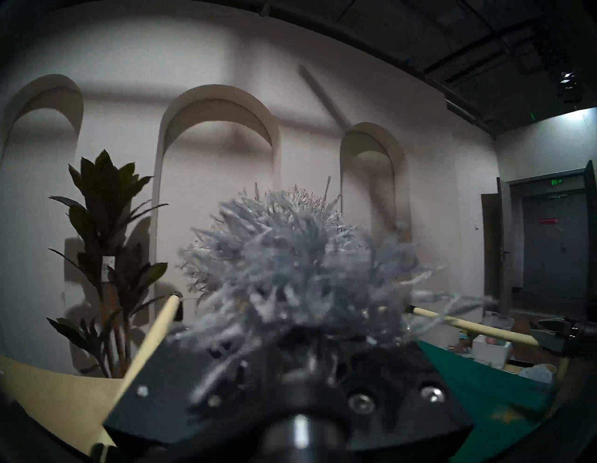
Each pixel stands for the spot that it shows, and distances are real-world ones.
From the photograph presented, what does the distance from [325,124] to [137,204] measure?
56.88 inches

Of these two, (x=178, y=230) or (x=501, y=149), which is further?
(x=501, y=149)

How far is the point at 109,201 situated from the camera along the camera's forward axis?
94.7 centimetres

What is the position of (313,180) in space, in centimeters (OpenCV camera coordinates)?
(14.8, -37.1, 167.9)

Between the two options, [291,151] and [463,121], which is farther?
[463,121]

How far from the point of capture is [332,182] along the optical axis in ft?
5.719

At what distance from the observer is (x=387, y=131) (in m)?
2.027

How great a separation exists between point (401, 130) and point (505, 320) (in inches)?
77.35

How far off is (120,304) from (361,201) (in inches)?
77.00

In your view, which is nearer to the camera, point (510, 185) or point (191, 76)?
point (191, 76)

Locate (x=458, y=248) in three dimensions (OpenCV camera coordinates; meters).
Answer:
(1.823, 0.202, 2.327)

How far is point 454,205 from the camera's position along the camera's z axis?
2356 millimetres

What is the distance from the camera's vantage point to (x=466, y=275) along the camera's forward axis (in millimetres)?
2710

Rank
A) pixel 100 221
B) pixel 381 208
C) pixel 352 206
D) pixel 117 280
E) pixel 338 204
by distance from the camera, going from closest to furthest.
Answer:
pixel 100 221 < pixel 117 280 < pixel 338 204 < pixel 352 206 < pixel 381 208

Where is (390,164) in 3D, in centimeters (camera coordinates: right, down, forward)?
(99.0, -67.4, 226.2)

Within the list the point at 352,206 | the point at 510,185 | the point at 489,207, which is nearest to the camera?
the point at 352,206

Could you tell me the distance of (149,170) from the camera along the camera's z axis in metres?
1.248

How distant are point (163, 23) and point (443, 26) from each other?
3048 mm

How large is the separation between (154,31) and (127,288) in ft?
5.600

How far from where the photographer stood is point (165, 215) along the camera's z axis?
4.745 ft

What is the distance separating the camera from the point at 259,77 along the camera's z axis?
1558mm

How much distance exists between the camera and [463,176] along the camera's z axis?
9.396 feet

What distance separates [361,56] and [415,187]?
136.9 cm
